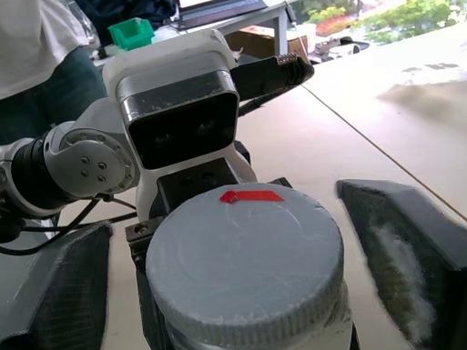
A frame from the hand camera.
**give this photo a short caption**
robot arm on a white table

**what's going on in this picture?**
a wrist or gripper camera looks at a round grey cap with a white and black robot arm behind it, on a pale tabletop with a person standing off to the left.

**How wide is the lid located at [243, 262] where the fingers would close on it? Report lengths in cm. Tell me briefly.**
About 4.5 cm.

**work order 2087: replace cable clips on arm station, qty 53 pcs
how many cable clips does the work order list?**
it lists 53 pcs.

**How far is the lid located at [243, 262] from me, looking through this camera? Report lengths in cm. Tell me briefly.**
The lid located at [243, 262] sits about 8.2 cm away.

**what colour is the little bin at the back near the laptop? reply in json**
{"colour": "green"}

